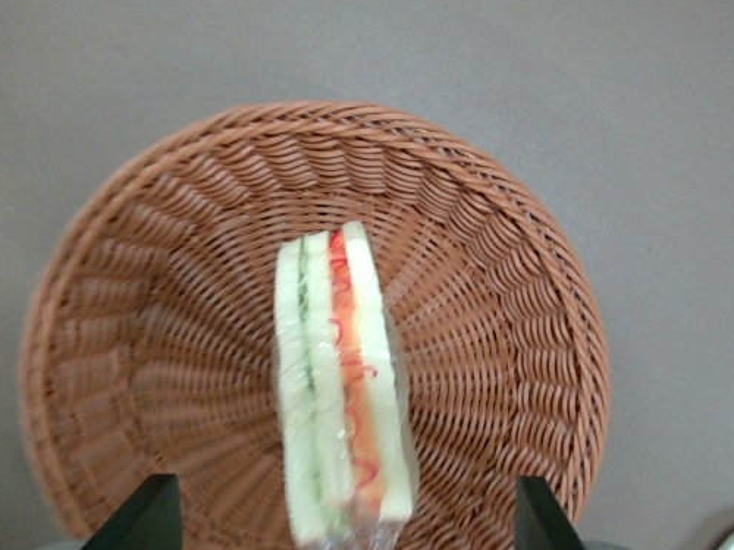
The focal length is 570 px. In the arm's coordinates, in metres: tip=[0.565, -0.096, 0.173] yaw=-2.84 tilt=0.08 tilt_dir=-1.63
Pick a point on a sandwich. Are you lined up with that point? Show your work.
Sandwich: pixel (339, 396)
Where the gripper would land: (359, 415)
Offset right in the picture ≈ -0.008 m
Offset up in the picture ≈ 0.007 m
Picture right, in the arm's axes = (cos(yaw), sin(yaw)) = (cos(-2.84), sin(-2.84)) = (-0.955, -0.297)
Picture up, in the arm's axes = (-sin(yaw), cos(yaw)) = (0.297, -0.955)
Move = offset right × picture right + offset up × picture up = -0.008 × (-0.955, -0.297) + 0.007 × (0.297, -0.955) = (0.010, -0.004) m
New position = tip + move = (0.565, -0.096) + (0.010, -0.004) = (0.575, -0.100) m
Distance to move = √(0.010² + (-0.004)²) = 0.011 m
Lined up (within 0.02 m)? 0.011 < 0.02, so yes
